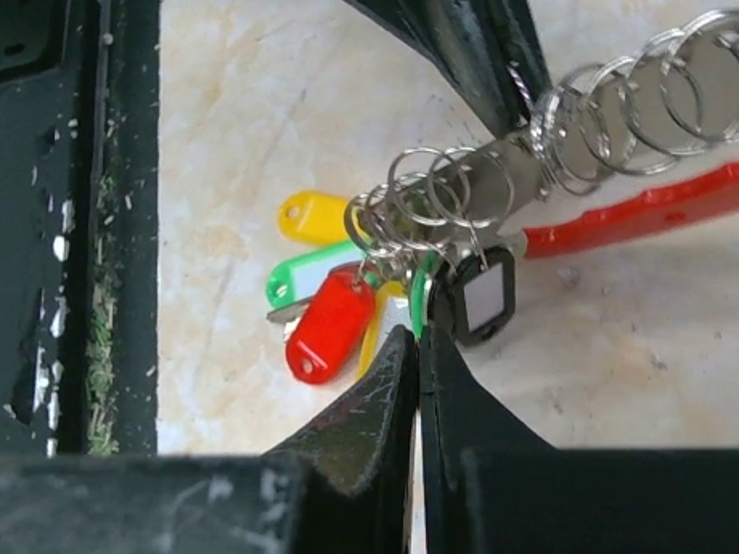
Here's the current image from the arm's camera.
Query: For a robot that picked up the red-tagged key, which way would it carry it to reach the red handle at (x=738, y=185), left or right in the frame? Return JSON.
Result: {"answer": "right"}
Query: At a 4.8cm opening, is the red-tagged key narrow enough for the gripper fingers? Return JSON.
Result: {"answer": true}
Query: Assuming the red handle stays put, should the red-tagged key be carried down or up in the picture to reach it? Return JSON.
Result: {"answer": "up"}
